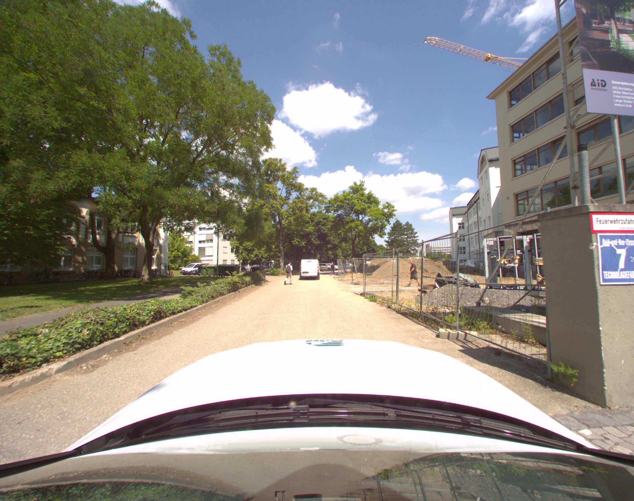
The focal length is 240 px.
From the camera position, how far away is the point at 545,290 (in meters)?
2.79

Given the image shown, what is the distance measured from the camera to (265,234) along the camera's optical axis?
59.4ft

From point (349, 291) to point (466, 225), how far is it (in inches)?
3100

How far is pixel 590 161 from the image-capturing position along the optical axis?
11.9 feet

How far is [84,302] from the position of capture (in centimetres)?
844

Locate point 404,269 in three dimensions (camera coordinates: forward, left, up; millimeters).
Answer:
(27583, -9717, -2404)

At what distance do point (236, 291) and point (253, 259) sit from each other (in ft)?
105

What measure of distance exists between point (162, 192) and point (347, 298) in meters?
8.33

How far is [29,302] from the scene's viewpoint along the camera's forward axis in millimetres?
8210

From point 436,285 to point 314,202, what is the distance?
74.8 ft

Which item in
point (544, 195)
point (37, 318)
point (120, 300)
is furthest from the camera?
point (544, 195)

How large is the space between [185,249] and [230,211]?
37.6m

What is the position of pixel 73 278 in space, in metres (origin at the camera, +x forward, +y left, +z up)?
(21.10, 22.05, -2.61)

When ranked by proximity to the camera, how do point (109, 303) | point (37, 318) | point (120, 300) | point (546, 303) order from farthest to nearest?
point (120, 300)
point (109, 303)
point (37, 318)
point (546, 303)

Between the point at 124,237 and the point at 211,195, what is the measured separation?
821 inches

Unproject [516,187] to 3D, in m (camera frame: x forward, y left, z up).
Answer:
(25.37, -20.85, 6.51)

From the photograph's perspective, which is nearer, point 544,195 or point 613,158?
point 613,158

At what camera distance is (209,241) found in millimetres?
56139

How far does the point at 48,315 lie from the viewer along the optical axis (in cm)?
653

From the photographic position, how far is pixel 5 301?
27.5 feet

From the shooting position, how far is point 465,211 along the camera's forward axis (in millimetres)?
77669

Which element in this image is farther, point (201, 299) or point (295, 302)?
point (295, 302)

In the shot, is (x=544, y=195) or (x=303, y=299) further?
(x=544, y=195)
